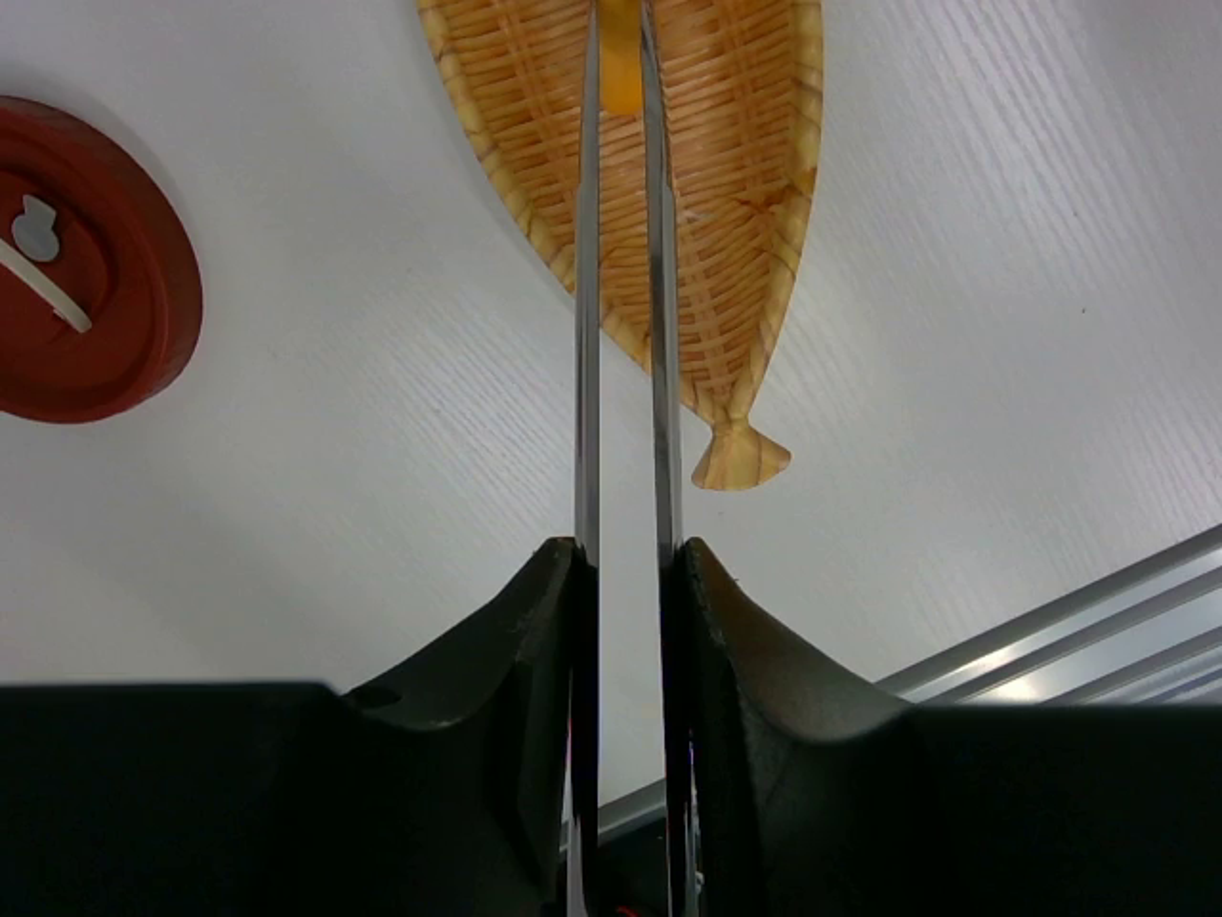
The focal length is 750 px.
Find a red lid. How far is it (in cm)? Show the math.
Location: (125, 266)
Endpoints: (101, 134), (101, 417)
Size in pixels = 417 - 134 = 283 px
Actual size: about 10.2 cm
Depth = focal length * actual size / size in pixels = 750 * 10.2 / 283 = 27.0 cm
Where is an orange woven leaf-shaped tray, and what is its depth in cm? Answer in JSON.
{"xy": [739, 58], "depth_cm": 21.7}
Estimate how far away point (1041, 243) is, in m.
0.25
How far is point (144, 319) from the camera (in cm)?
26.7
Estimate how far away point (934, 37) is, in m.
0.23
